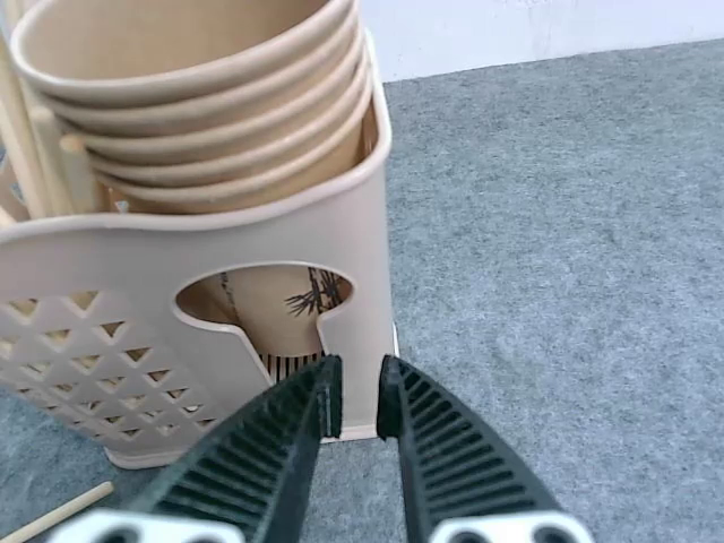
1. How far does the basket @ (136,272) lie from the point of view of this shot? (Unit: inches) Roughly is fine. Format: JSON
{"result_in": 5}
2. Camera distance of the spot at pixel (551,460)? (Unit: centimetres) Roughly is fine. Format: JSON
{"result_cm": 22}
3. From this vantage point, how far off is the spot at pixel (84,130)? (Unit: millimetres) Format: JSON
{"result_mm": 102}
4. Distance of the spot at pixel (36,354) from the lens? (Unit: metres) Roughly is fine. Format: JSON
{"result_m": 0.15}
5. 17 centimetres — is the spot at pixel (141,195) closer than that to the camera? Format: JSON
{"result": true}
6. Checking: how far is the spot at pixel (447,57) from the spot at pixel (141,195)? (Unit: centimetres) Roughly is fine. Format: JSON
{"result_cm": 40}
